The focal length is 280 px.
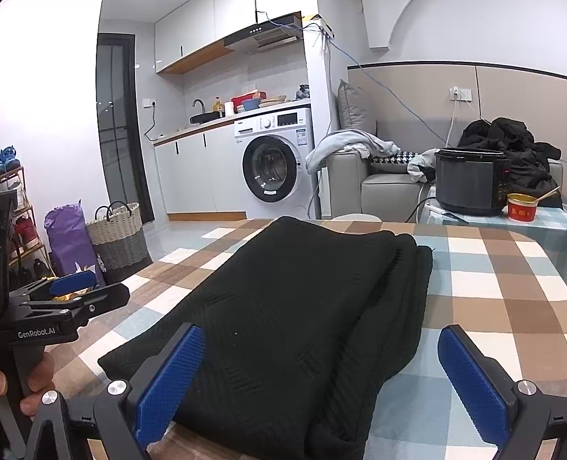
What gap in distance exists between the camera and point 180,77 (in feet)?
9.04

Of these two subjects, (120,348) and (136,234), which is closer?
(120,348)

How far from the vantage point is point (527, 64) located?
1348 mm

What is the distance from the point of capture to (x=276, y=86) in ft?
8.04

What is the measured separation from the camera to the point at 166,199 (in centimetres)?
283.1

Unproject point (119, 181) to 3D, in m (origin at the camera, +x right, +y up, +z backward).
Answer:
(-1.613, 0.490, -2.395)

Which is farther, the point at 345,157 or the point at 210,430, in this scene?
the point at 345,157

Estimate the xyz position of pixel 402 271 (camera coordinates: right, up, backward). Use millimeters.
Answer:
(140, -48, -308)

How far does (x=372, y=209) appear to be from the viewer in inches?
59.80

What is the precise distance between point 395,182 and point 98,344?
1.51 meters

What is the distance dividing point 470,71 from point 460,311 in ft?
7.75

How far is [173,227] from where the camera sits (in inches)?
103.06

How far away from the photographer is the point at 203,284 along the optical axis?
354 mm

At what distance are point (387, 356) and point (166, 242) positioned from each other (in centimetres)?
229.4

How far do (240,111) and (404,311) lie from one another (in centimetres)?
224.7

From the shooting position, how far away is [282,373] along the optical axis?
18.6 centimetres

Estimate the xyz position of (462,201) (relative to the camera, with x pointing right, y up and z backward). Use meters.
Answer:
(0.578, 0.102, -0.786)

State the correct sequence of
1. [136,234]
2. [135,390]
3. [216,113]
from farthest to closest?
[216,113], [136,234], [135,390]

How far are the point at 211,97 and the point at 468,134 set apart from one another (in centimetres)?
250.7

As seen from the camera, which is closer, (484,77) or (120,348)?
(120,348)

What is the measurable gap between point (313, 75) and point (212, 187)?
1282 mm

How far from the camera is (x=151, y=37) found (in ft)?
7.50

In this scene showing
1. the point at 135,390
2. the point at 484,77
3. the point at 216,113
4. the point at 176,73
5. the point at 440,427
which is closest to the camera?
the point at 135,390
